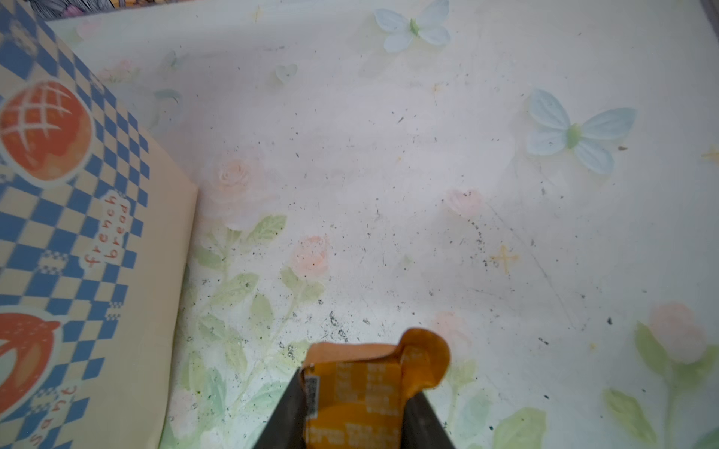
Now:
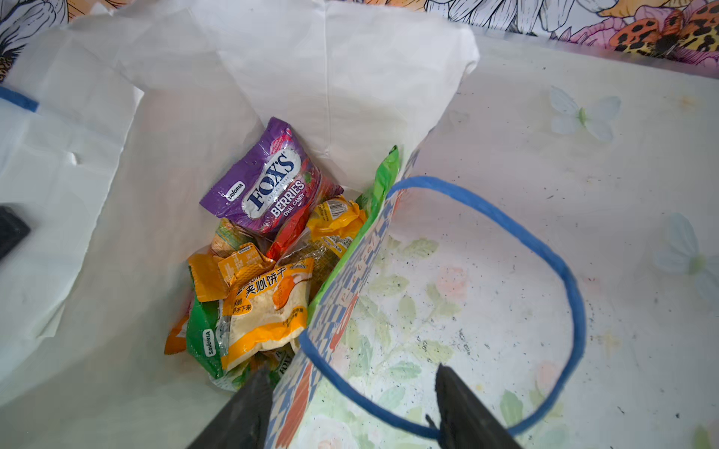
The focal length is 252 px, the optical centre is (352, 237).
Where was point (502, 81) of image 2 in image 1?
[326, 20]
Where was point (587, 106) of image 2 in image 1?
[416, 17]
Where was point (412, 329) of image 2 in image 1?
[272, 335]
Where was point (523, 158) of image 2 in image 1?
[363, 90]
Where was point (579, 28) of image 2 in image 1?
out of view
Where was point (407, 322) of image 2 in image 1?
[264, 328]
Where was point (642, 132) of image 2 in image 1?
[477, 22]
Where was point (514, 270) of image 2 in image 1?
[379, 215]
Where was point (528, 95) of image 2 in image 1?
[355, 25]
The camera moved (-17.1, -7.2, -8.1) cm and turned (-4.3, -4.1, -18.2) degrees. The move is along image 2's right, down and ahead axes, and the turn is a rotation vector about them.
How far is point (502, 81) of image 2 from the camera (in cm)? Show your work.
Match in image 1: (326, 20)
Lens distortion: small, but non-square pixels can throw off triangulation
Depth by eye ≈ 43.3 cm
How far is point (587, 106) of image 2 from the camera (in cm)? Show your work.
Match in image 1: (416, 17)
Lens distortion: small, but non-square pixels can throw off triangulation
Depth by eye ≈ 40.3 cm
